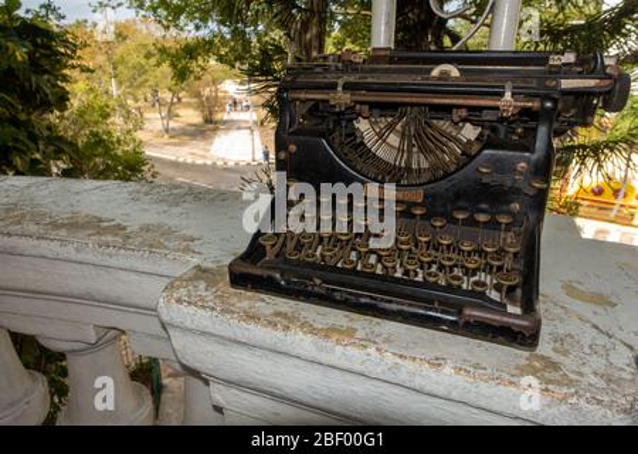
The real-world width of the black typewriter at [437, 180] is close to 33.6 cm.
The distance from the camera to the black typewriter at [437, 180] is 59.5 cm.
